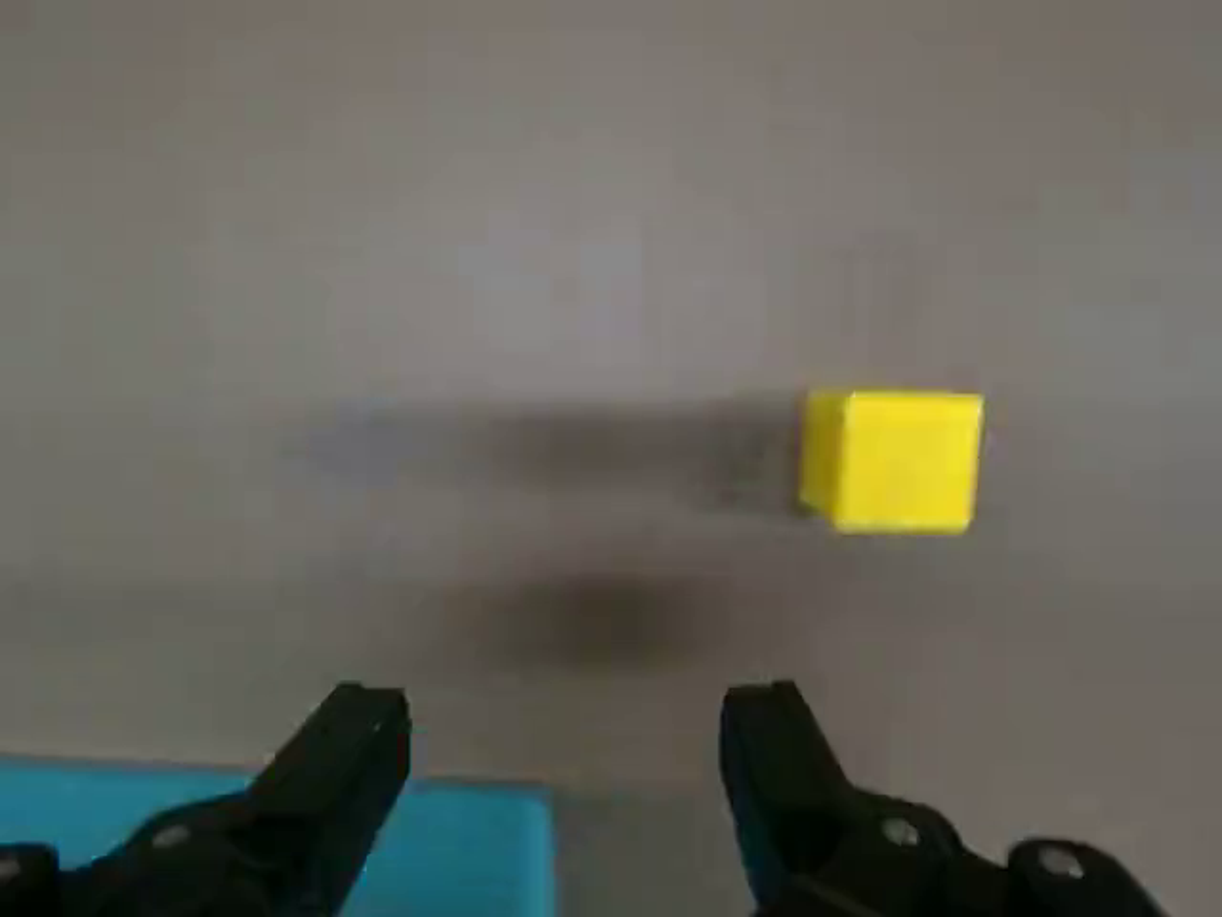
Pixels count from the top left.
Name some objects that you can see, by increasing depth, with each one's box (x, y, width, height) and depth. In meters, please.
1. yellow cube: [800, 392, 183, 141], 0.265 m
2. blue plastic tray: [0, 760, 556, 157], 0.272 m

